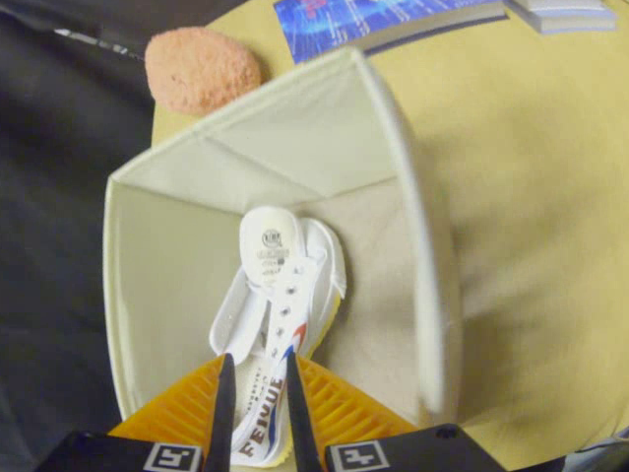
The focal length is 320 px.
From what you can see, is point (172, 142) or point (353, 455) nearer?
point (353, 455)

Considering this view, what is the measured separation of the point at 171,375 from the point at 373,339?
0.549 ft

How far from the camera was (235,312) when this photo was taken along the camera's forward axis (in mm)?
241

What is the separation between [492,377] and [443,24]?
0.385 meters

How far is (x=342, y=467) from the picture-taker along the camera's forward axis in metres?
0.061

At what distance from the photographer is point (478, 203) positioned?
242 mm

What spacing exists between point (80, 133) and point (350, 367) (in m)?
0.598

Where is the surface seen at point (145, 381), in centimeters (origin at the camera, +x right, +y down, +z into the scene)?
(-11.2, 11.5, 17.7)

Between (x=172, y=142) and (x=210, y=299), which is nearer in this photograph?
(x=172, y=142)

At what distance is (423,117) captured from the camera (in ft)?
0.889

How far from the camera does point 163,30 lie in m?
0.502

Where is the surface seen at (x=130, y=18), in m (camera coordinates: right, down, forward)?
(-0.357, -0.529, 0.437)

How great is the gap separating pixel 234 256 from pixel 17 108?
51.1 cm

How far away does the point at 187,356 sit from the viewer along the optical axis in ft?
0.693

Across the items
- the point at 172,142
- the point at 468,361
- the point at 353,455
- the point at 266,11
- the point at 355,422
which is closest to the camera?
the point at 353,455

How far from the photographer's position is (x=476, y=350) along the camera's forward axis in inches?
8.87

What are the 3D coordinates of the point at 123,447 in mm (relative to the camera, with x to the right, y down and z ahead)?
(-48, 66, 57)

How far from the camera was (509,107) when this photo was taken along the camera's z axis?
0.759 feet

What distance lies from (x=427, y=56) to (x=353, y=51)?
0.222 metres

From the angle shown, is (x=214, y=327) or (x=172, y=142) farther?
(x=214, y=327)

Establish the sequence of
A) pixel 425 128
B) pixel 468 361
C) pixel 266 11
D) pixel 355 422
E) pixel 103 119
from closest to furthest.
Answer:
1. pixel 355 422
2. pixel 468 361
3. pixel 425 128
4. pixel 266 11
5. pixel 103 119

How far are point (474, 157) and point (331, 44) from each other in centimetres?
19.2

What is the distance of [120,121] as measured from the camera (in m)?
0.514
